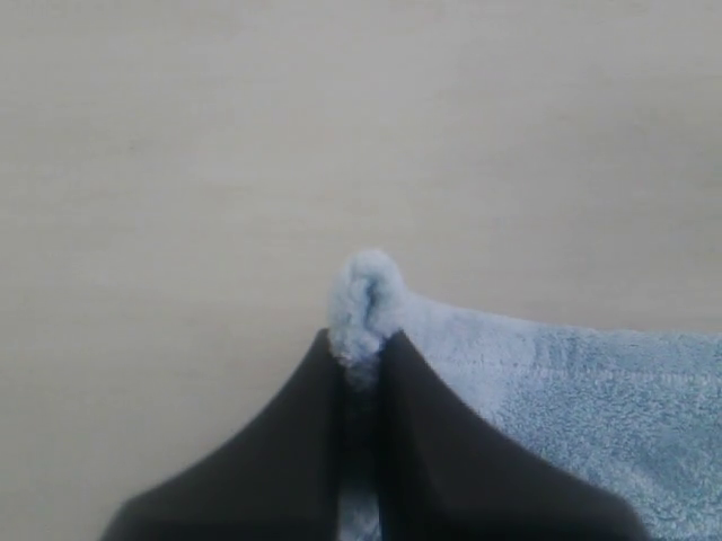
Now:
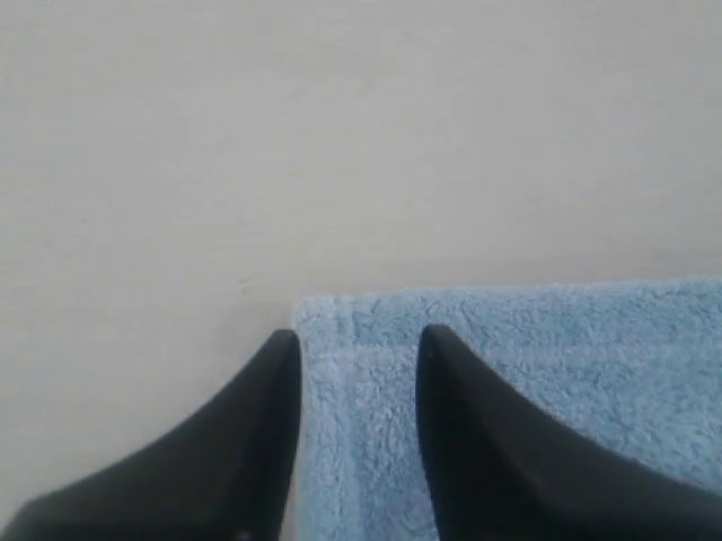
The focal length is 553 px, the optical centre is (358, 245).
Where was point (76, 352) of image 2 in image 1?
[27, 176]
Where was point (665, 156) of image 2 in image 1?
[403, 83]
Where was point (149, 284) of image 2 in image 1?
[76, 142]
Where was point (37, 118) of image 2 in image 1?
[20, 50]
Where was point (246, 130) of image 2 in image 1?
[151, 60]
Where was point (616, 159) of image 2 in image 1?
[374, 84]
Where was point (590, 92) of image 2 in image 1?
[369, 46]
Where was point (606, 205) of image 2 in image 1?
[361, 108]
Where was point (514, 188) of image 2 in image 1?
[309, 98]
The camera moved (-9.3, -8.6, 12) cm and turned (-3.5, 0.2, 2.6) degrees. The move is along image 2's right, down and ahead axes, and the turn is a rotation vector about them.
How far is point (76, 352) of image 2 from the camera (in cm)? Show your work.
Match in image 1: (27, 176)
Lens distortion: small
With the camera's turn undone = (27, 176) rotated by (3.5, -0.2, -2.6) degrees = (18, 157)
Disparity in y = 157 − 352 = -195 px
Pixels from centre = 157 − 245 = -88 px
Depth = (focal length × move down − pixels from centre × move ahead) ÷ disparity = (553 × (-8.6) − (-88) × 12) ÷ (-195) = (-4755.8 − (-1056)) ÷ (-195) = -3699.8 ÷ (-195) = 19.0 cm
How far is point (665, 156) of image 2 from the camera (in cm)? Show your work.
Match in image 1: (403, 83)
Lens distortion: small
With the camera's turn undone = (403, 83) rotated by (3.5, -0.2, -2.6) degrees = (394, 44)
Disparity in x = 394 − 665 = -271 px
Pixels from centre = 394 − 358 = 36 px
Depth = (focal length × move right − pixels from centre × move ahead) ÷ disparity = (553 × (-9.3) − 36 × 12) ÷ (-271) = (-5142.9 − 432) ÷ (-271) = -5574.9 ÷ (-271) = 20.6 cm
